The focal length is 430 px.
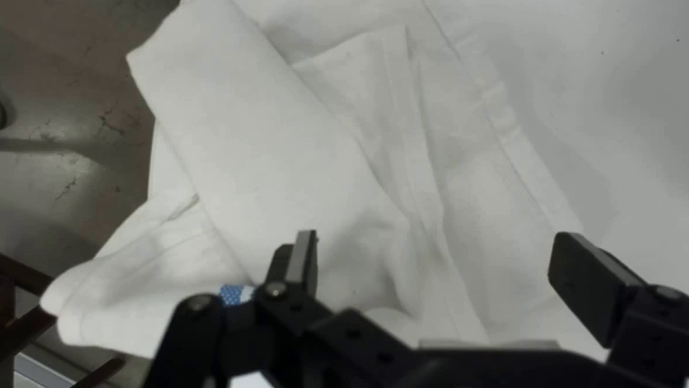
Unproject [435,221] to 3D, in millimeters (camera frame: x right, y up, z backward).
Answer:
(43, -13, -204)

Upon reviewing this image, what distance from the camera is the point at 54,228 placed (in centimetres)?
121.5

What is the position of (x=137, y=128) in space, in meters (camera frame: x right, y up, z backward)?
(-0.527, 0.166, -1.101)

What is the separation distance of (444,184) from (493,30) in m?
0.075

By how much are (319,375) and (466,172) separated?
0.468 feet

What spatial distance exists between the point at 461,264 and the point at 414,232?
33mm

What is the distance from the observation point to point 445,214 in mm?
213

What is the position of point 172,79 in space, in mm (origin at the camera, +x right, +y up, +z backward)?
(-79, 53, -200)

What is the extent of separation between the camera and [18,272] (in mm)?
796

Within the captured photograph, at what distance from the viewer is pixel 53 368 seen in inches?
49.78

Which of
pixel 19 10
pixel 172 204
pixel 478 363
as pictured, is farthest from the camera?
pixel 19 10

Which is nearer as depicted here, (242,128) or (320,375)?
(320,375)

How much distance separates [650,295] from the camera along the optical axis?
115 millimetres

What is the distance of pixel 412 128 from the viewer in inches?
8.03

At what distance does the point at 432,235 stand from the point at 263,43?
0.119m

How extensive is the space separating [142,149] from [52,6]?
0.400 m

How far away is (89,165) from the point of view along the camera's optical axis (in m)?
1.152

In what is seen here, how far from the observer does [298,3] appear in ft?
0.675

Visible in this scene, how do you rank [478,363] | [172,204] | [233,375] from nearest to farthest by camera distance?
[478,363] → [233,375] → [172,204]

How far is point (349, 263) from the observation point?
0.201m

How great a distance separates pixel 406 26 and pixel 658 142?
12.8 cm

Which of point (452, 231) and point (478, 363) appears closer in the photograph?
point (478, 363)

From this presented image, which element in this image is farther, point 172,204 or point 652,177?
point 172,204
